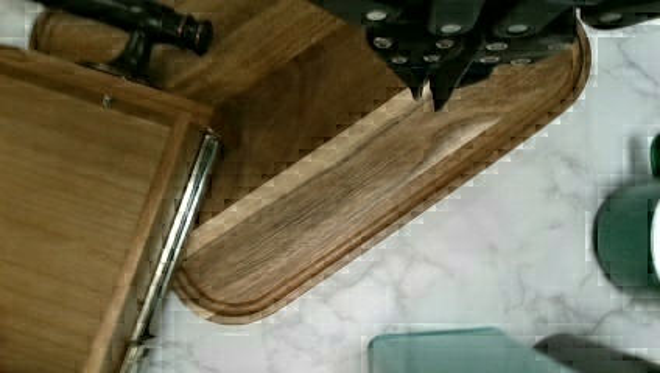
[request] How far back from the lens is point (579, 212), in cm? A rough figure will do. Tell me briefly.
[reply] Estimated at 40 cm.
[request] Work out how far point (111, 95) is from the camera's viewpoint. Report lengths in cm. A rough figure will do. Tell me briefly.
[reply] It's 29 cm away.
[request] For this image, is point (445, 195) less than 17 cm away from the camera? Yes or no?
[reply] no
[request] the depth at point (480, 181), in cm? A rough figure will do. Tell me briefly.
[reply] It's about 40 cm away.
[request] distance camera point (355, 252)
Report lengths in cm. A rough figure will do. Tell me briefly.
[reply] Somewhere near 38 cm.
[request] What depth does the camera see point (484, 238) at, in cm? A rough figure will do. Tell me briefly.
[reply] The camera is 39 cm from point (484, 238).
